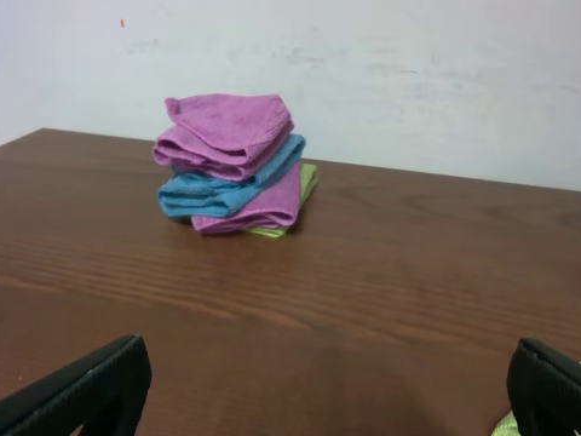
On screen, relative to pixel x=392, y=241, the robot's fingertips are lower.
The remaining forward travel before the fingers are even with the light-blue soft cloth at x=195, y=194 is 30.4 centimeters.
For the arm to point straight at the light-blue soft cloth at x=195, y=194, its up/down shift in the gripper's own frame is 8.4 centimeters down.
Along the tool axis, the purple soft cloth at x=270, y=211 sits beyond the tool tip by 29.9 centimeters.
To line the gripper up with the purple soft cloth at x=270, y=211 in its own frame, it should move 5.7 centimeters left and 10.1 centimeters down.
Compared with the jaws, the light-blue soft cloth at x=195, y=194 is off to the left.
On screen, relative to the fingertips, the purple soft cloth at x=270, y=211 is higher.
